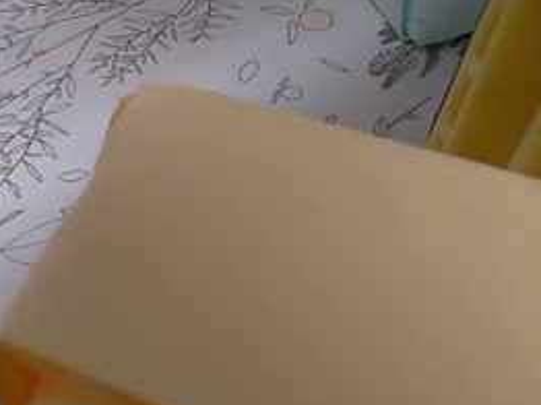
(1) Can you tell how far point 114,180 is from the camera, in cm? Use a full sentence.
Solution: Measured from the camera, point 114,180 is 6.1 cm away.
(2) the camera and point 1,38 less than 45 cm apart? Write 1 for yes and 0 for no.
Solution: 1
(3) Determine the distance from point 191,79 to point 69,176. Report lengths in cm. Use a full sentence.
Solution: A string stretched from point 191,79 to point 69,176 would measure 4.3 cm.
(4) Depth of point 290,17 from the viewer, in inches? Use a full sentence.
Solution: In camera coordinates, point 290,17 has a depth of 9.0 in.
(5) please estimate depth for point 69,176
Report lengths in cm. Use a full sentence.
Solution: Measured from the camera, point 69,176 is 19.5 cm away.
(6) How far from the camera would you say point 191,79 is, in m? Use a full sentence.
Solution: In this image, the depth of point 191,79 is roughly 0.215 m.
